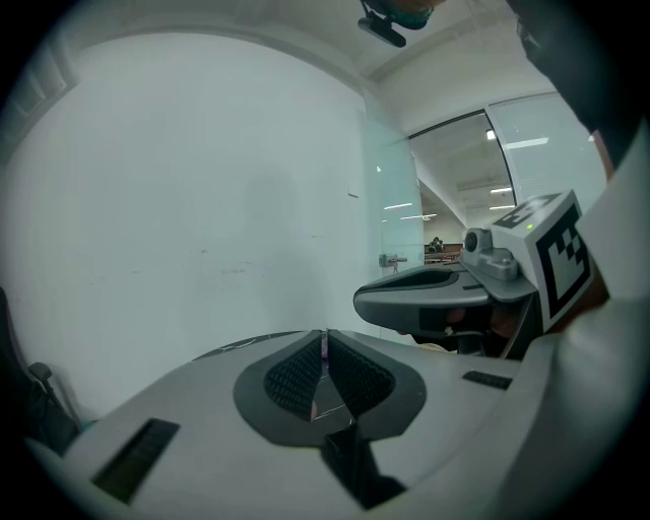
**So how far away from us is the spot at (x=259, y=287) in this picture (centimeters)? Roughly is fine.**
59 centimeters

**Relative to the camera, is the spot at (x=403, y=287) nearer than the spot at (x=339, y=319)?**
Yep

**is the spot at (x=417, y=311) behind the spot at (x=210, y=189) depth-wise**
Nope

